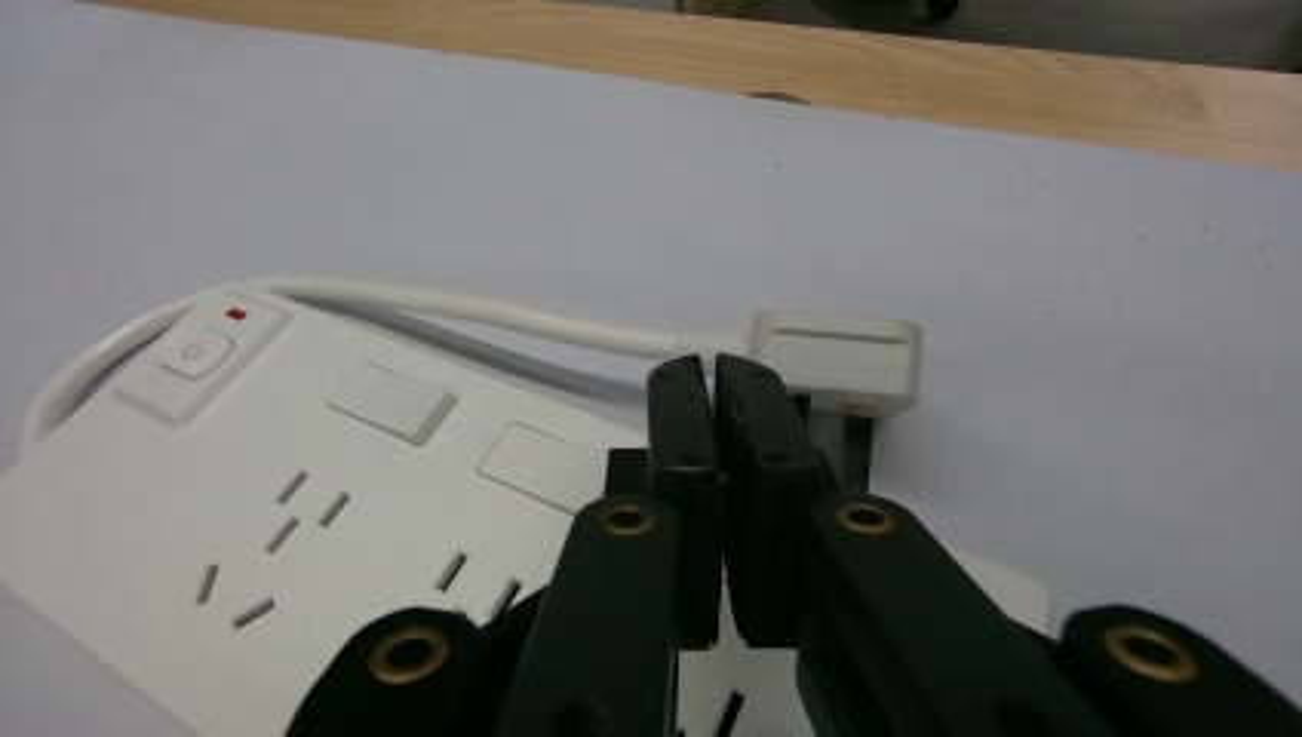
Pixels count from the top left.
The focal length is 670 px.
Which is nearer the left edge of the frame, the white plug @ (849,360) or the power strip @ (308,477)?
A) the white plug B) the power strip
B) the power strip
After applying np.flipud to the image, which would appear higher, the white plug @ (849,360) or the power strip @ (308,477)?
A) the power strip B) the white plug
A) the power strip
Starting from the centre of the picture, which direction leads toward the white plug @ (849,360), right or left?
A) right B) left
A) right
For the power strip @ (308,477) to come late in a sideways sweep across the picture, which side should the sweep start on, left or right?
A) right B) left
A) right
